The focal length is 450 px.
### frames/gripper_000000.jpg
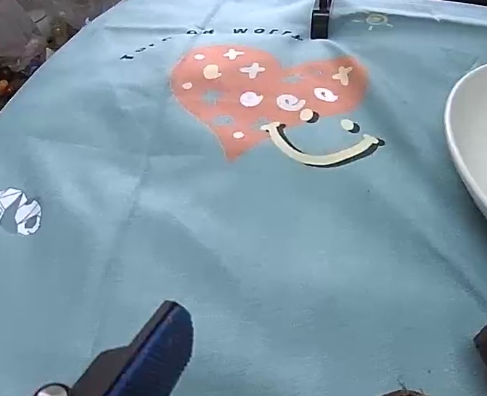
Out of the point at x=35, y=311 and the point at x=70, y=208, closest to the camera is the point at x=35, y=311.
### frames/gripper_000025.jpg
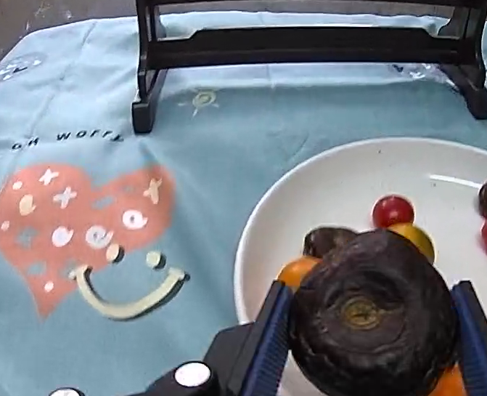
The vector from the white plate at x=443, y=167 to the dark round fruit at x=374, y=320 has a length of 260 millimeters.
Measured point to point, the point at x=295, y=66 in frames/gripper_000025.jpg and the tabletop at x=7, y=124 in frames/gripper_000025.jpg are 325 millimeters apart.
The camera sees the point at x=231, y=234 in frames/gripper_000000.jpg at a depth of 243 millimeters.
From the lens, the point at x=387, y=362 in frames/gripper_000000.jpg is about 182 millimeters away.
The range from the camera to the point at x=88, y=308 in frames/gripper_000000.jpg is 218 millimeters.
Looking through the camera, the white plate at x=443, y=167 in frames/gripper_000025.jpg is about 323 millimeters away.
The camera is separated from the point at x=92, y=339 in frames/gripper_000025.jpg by 255 millimeters.
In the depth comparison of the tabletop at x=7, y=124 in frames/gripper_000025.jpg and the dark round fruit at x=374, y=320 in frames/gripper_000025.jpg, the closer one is the dark round fruit.
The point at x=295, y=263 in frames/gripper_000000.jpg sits 226 millimeters from the camera.
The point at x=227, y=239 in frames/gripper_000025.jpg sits 305 millimeters from the camera.
